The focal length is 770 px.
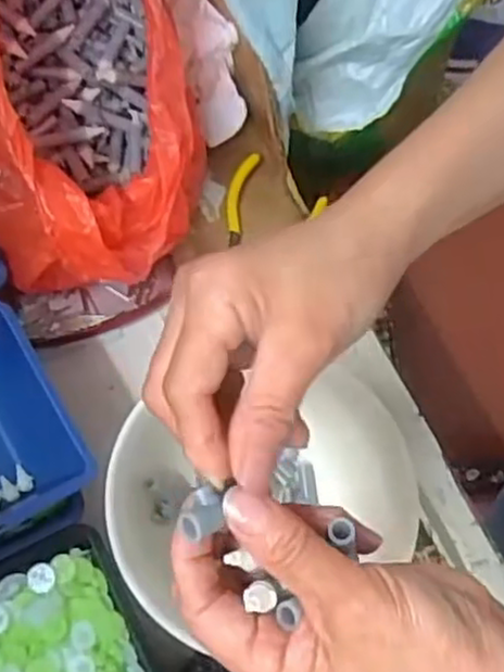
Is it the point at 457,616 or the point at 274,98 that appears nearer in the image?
the point at 457,616

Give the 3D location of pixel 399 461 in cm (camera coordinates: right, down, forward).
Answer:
(9.0, 7.7, 48.8)

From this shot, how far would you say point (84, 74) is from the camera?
1.714 feet

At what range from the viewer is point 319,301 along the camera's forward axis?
0.257 meters

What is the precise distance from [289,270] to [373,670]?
12.7 cm

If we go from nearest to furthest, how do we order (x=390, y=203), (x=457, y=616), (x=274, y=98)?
(x=457, y=616), (x=390, y=203), (x=274, y=98)

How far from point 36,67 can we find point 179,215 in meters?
0.145

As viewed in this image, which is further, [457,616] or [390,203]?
[390,203]

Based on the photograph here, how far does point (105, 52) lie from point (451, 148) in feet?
1.024

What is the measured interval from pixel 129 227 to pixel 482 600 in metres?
0.315

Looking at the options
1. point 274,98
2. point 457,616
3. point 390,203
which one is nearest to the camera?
point 457,616

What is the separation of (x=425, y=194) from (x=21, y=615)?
0.313 m

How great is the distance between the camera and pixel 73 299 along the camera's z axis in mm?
541

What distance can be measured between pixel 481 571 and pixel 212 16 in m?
0.419

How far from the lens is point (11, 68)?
1.670ft

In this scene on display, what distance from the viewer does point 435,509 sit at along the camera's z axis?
51.7 centimetres

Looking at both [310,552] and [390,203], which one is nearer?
[310,552]

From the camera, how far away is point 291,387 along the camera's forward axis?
0.258 metres

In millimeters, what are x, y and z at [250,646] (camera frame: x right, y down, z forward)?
(-1, 99, 253)

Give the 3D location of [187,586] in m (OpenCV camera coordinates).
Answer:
(-0.022, 0.082, 0.259)

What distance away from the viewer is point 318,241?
267mm

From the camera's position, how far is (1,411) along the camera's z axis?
467 mm

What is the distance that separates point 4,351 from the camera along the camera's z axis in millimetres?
474
